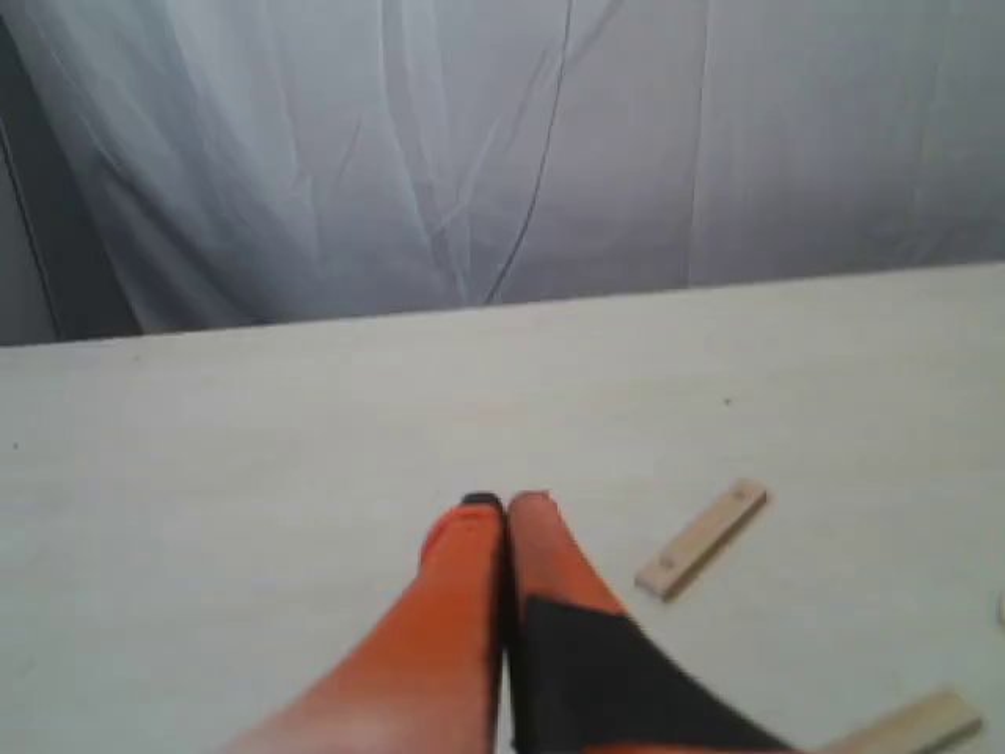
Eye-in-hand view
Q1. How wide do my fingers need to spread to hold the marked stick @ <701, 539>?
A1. approx. 2.2 centimeters

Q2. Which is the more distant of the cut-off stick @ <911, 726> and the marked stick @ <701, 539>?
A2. the marked stick

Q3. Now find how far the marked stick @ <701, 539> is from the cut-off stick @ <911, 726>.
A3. approx. 12.8 centimeters

